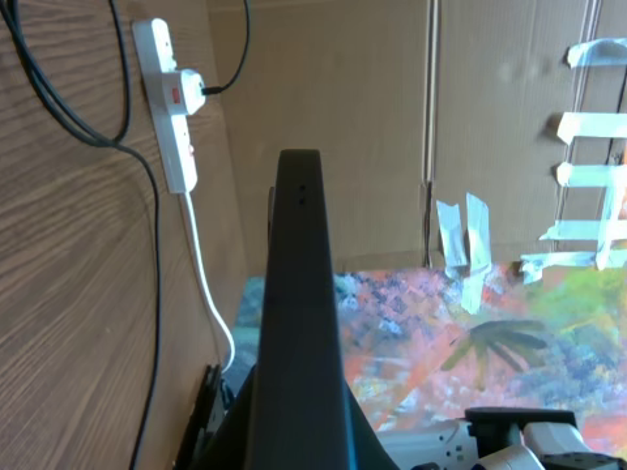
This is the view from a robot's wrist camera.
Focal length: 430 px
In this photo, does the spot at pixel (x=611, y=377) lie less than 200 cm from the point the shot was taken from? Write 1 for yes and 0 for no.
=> 1
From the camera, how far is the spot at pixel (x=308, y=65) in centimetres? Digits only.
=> 88.0
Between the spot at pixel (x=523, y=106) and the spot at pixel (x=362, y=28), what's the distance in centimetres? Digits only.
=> 38.4
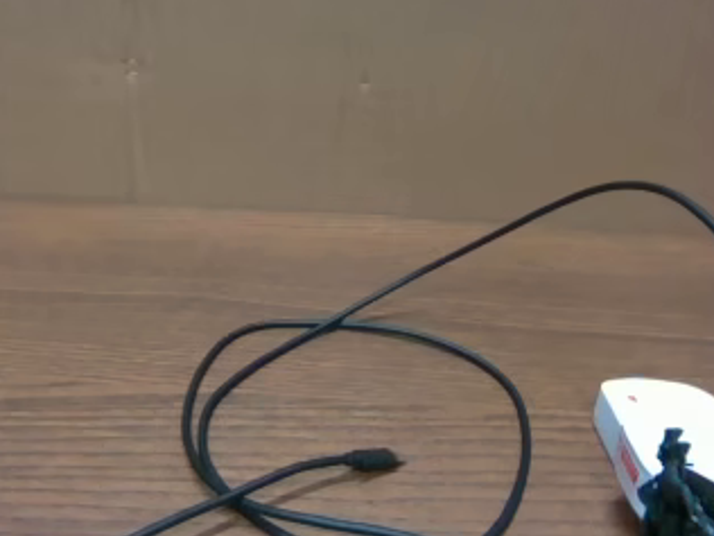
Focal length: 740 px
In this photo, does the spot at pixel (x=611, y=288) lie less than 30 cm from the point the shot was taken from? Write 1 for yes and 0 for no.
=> 0
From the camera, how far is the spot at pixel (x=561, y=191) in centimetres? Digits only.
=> 63.3
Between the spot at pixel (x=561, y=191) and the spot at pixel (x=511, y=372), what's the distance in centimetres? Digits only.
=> 23.9
